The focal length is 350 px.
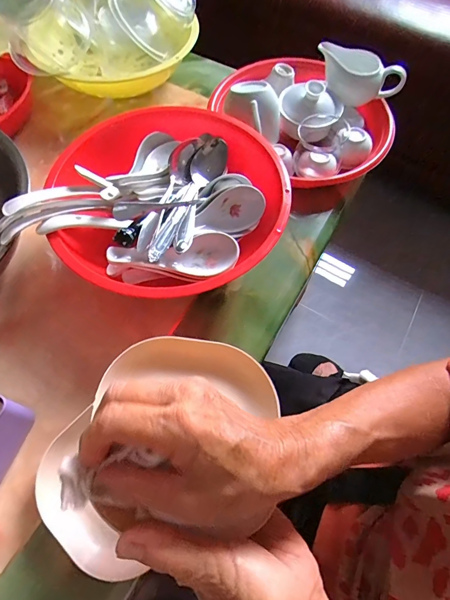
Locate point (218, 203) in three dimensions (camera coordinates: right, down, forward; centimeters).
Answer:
(-0.7, -10.7, 39.2)

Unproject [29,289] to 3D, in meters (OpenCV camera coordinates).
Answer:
(-0.217, -0.012, 0.395)

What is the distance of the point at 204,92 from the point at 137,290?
392 mm

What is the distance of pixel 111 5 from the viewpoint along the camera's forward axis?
0.485 meters

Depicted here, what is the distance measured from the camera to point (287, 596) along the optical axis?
0.190 m

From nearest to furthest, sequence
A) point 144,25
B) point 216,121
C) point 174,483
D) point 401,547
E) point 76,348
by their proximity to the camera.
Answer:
point 174,483
point 401,547
point 76,348
point 216,121
point 144,25

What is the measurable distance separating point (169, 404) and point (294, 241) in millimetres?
298

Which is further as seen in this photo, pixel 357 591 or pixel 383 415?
pixel 357 591

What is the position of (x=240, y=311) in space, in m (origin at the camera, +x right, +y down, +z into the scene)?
(0.017, 0.013, 0.397)

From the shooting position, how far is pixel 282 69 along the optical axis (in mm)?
515

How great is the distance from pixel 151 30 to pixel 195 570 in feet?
2.089

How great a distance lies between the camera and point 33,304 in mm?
390

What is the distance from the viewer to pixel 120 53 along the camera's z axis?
56.7cm

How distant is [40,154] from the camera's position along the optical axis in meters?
0.499

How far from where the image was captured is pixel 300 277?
0.420 meters

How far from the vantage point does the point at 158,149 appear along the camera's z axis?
42.6cm

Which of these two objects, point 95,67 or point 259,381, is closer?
point 259,381

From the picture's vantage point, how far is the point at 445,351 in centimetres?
89.3

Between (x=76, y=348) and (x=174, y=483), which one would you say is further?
(x=76, y=348)

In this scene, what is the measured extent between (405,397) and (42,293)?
1.211 ft

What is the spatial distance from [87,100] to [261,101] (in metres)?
0.281

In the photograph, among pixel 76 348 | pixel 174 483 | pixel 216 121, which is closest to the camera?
pixel 174 483

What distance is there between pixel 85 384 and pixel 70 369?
0.024 meters
